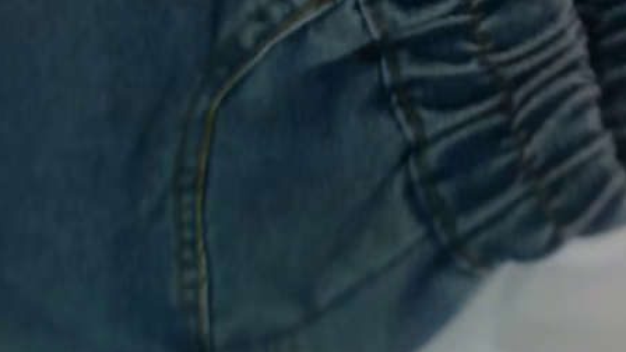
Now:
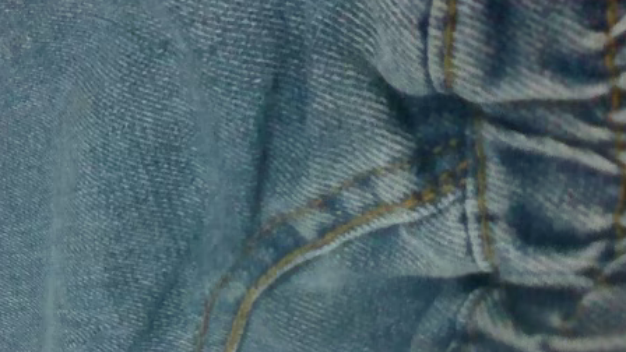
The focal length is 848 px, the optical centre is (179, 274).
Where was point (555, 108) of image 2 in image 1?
out of view
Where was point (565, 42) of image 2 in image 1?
out of view
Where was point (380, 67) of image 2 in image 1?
out of view
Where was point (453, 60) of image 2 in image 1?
out of view
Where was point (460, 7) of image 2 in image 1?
out of view
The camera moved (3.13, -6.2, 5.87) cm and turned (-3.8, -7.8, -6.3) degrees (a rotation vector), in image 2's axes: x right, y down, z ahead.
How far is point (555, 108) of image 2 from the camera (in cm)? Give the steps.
In image 1: out of view, so can't triangulate
Depth ≈ 11.6 cm
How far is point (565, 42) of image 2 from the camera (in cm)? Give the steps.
In image 1: out of view, so can't triangulate
Depth ≈ 11.2 cm
